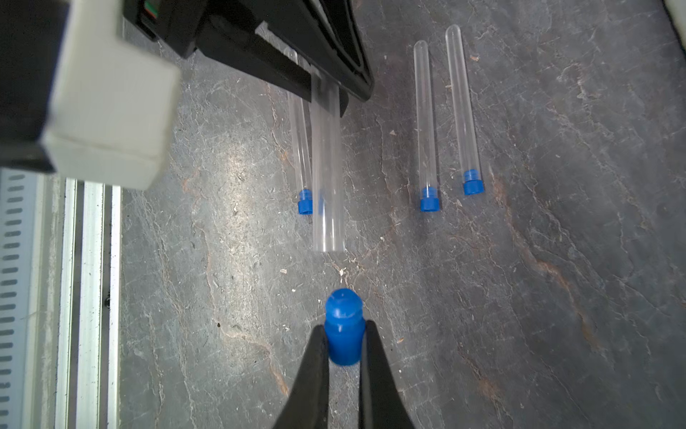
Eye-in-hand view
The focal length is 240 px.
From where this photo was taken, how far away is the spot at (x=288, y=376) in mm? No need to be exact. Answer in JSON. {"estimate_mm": 215}
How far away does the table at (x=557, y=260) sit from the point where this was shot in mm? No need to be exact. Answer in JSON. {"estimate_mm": 219}
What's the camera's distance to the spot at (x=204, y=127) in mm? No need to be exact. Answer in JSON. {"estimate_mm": 247}
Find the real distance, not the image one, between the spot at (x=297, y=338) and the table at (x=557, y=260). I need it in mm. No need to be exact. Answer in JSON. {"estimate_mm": 246}
